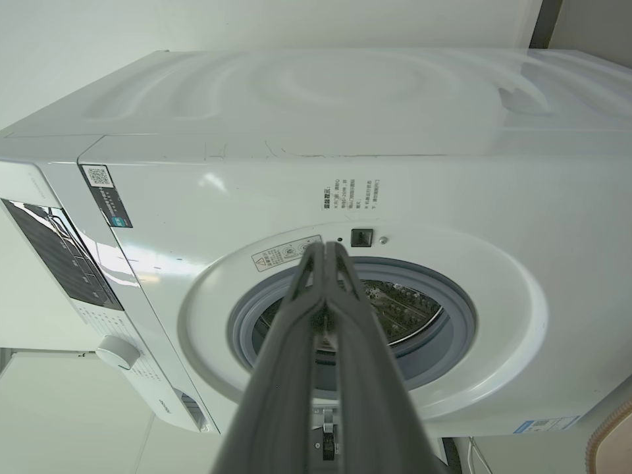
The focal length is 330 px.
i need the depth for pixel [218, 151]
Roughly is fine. approximately 27 cm
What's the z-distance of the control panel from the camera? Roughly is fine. approximately 35 cm
